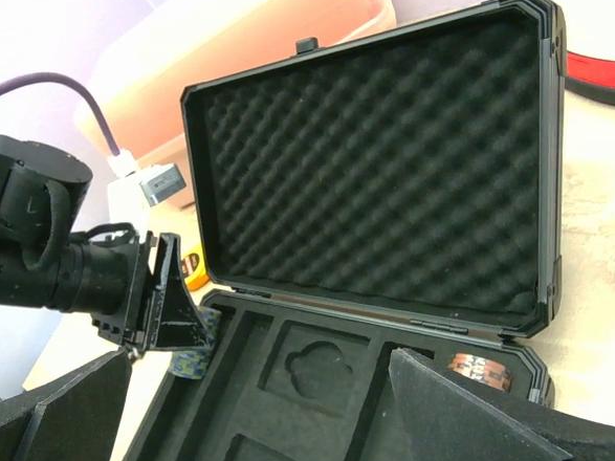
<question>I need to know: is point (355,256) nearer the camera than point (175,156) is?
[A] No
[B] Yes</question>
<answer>[B] Yes</answer>
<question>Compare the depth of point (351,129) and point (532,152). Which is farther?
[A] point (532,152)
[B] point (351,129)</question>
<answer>[B] point (351,129)</answer>
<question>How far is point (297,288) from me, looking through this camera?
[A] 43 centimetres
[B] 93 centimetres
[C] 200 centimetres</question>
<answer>[A] 43 centimetres</answer>
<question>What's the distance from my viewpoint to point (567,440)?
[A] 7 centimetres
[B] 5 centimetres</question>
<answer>[A] 7 centimetres</answer>
